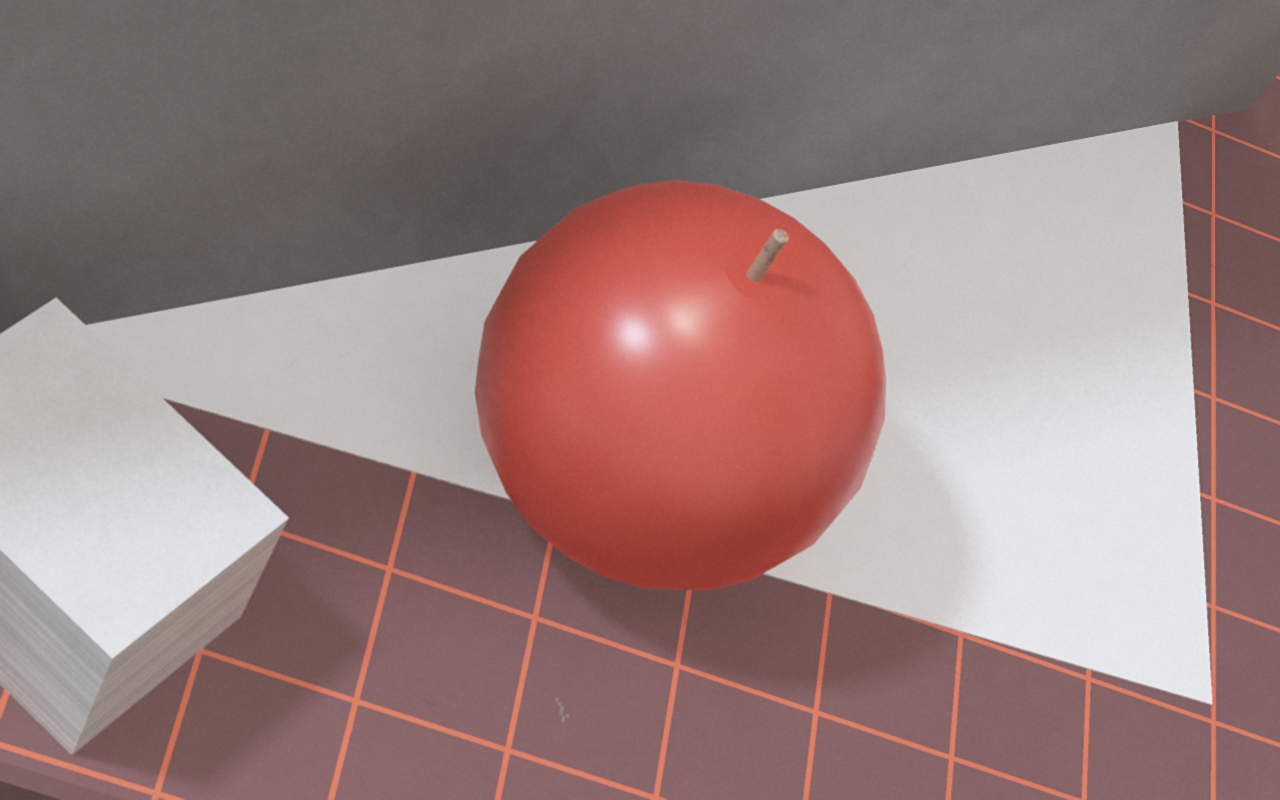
Input: Is the block located at (109, 530) less than 0.9 metres out from the lens? Return a boolean.
Output: true
Input: Is pixel (318, 491) less than 0.5 metres out from the lens? Return a boolean.
Output: true
Input: Is pixel (15, 625) less than 0.19 metres out from the lens? Return a boolean.
Output: false
Input: Is pixel (79, 391) less than 0.55 metres out from the lens? Return a boolean.
Output: true
Input: Is pixel (113, 684) less than 0.5 metres out from the lens? Return a boolean.
Output: true
